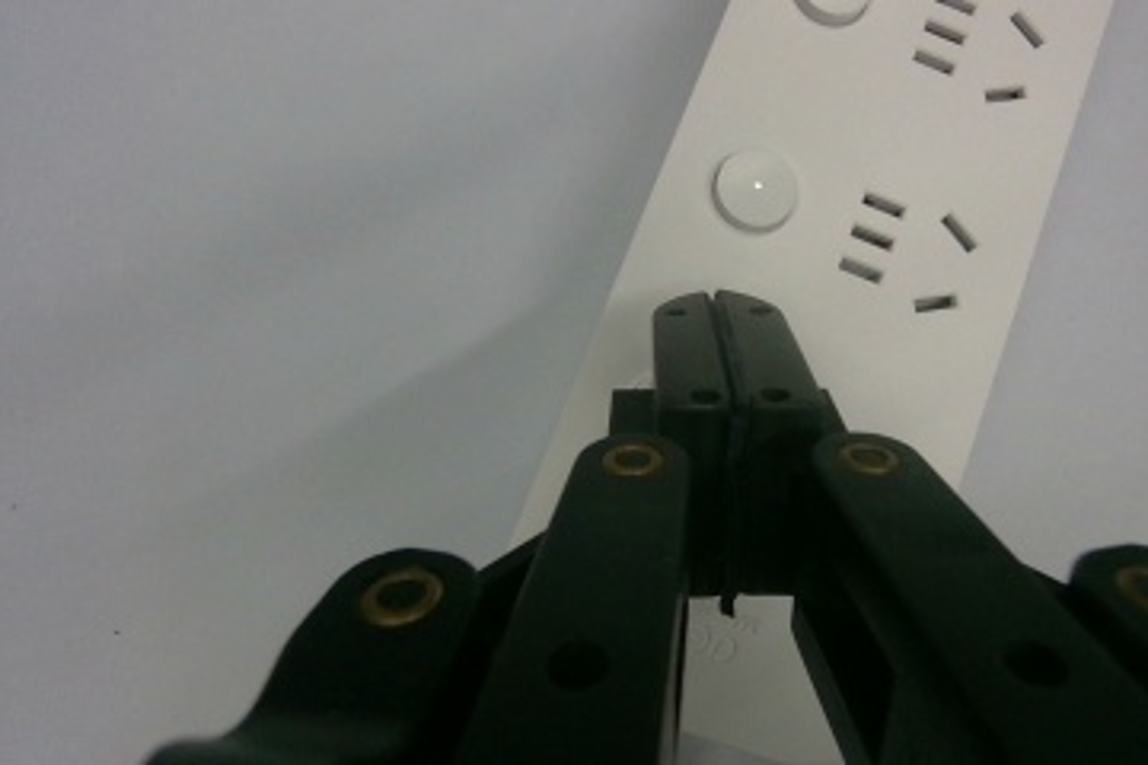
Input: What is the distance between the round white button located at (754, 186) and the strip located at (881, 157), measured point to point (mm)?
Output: 24 mm
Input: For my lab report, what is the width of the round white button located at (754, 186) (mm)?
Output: 15 mm
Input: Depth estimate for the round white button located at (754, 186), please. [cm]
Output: 12.1 cm
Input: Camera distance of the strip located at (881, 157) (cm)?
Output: 12.4 cm
